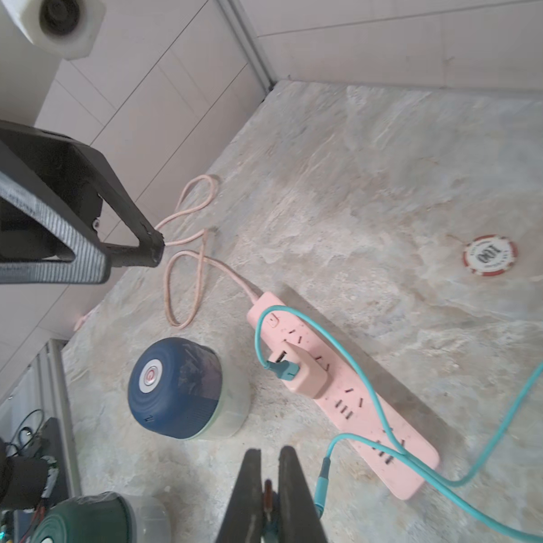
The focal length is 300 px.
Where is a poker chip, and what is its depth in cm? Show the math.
Location: (490, 253)
Endpoints: (490, 235), (490, 275)
Size in pixels = 275 − 235 = 40 px
Real size ≈ 3.9 cm
Depth = focal length × real size / size in pixels = 300 × 3.9 / 40 = 29.2 cm
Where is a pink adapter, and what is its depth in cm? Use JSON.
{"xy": [327, 381], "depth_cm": 28.6}
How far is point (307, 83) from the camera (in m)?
0.589
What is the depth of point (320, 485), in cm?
23.7
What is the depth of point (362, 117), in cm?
46.1
